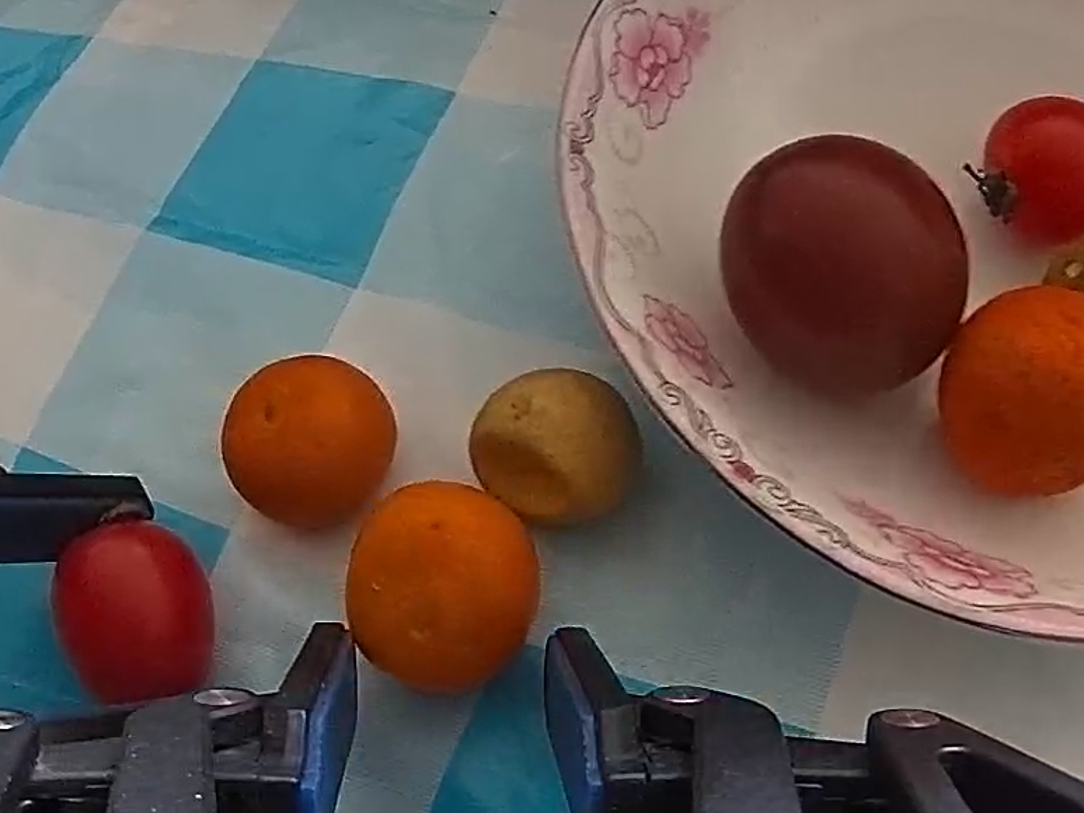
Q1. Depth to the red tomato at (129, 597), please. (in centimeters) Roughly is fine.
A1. The z-distance from the camera to the red tomato at (129, 597) is 16 cm.

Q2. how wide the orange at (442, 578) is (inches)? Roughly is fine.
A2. To fit around the orange at (442, 578), the fingers should spread 1 in.

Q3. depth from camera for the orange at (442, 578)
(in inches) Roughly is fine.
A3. The orange at (442, 578) sits 6 in from the camera.

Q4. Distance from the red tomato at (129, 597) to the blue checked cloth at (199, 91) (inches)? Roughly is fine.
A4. The estimated distance from the red tomato at (129, 597) to the blue checked cloth at (199, 91) is 6 in.

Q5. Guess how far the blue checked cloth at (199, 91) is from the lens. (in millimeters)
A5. The blue checked cloth at (199, 91) lies at roughly 249 mm from the camera.

